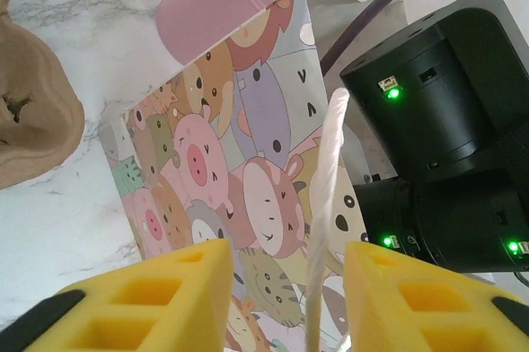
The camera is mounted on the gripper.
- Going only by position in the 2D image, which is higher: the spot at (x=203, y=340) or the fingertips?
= the fingertips
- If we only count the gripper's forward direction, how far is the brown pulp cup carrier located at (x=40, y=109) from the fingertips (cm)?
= 16.0
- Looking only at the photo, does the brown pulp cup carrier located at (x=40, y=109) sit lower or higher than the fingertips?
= higher
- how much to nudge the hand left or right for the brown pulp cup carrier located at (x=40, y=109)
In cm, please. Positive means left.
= 18.0
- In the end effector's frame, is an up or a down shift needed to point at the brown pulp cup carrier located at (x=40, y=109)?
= down
